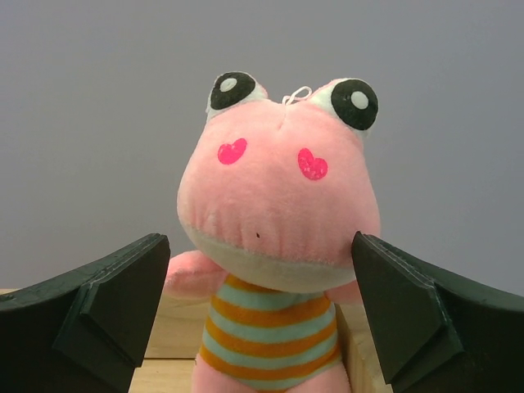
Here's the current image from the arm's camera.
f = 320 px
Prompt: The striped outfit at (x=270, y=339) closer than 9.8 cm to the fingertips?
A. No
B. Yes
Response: B. Yes

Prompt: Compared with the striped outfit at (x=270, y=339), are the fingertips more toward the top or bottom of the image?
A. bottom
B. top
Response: B. top

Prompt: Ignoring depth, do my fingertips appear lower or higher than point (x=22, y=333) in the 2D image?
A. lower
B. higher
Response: B. higher

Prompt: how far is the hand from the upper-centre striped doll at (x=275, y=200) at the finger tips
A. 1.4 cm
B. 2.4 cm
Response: B. 2.4 cm

